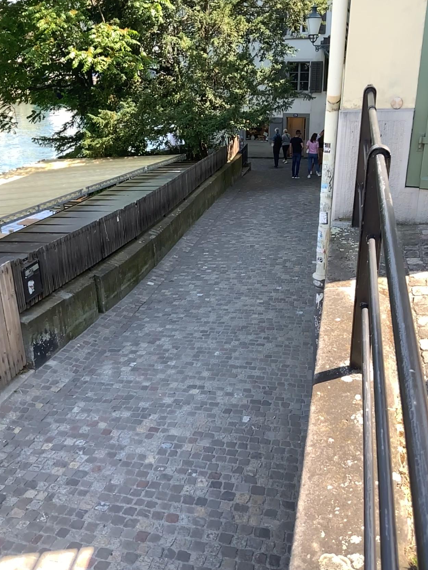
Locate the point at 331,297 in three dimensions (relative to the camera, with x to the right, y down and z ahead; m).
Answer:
(0.63, 0.07, 2.91)

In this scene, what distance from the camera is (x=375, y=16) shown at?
3488 mm

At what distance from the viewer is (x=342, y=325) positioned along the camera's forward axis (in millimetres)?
2676

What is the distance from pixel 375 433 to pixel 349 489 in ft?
2.29

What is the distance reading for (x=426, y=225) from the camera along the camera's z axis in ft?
12.0

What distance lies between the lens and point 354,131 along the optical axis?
3749 millimetres

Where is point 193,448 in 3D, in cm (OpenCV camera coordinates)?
(-17, 137, 458)

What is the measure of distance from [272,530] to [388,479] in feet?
9.62

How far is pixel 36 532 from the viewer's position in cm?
371

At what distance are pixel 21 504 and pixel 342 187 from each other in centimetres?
325

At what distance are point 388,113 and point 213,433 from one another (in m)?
2.95

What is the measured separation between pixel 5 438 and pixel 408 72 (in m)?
4.36

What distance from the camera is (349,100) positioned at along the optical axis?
3720 mm

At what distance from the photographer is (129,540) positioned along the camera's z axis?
364 centimetres

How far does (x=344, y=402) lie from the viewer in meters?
2.17

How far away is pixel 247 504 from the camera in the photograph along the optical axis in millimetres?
3933

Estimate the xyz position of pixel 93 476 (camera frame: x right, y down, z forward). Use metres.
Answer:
(-0.94, 1.49, 4.28)
